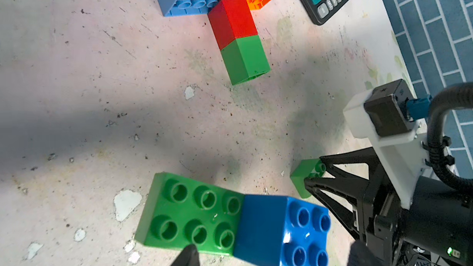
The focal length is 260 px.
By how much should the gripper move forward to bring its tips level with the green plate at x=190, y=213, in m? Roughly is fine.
0.03
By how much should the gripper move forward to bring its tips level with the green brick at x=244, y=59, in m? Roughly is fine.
0.18
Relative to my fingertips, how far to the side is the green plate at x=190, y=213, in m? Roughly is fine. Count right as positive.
-0.04
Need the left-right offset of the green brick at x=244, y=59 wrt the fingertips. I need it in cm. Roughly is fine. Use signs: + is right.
-3
